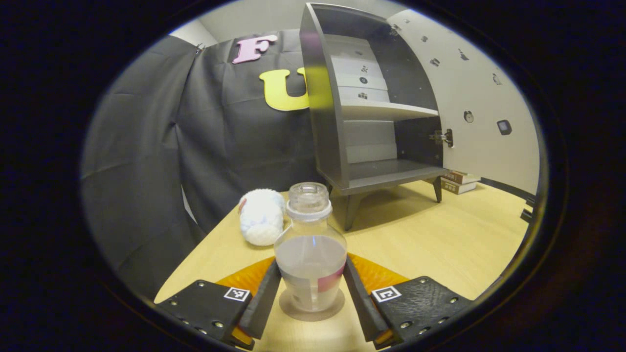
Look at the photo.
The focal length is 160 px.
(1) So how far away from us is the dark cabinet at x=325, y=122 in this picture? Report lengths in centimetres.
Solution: 37.3 centimetres
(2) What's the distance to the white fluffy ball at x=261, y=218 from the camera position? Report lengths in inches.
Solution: 13.4 inches
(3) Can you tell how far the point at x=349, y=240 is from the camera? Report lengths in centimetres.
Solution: 35.0 centimetres
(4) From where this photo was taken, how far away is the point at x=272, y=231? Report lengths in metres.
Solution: 0.336 metres
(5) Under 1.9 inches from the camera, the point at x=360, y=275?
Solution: no
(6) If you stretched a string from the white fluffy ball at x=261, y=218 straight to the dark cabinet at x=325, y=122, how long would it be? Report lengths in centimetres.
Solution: 30.9 centimetres
